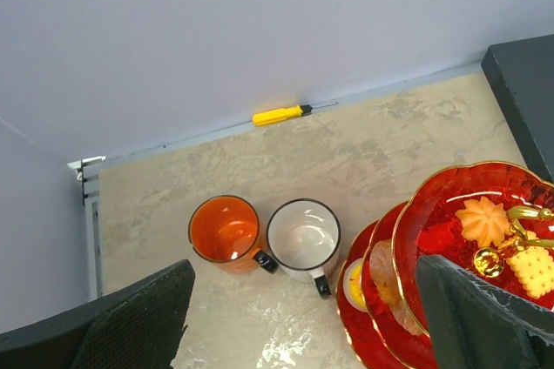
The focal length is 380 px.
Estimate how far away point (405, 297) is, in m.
0.266
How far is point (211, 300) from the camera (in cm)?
50.9
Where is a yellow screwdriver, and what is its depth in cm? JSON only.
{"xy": [274, 116], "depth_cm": 61.9}
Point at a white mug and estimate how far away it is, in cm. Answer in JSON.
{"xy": [302, 231], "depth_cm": 53.0}
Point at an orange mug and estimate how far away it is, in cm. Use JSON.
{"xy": [226, 236], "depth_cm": 51.4}
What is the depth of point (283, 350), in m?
0.483
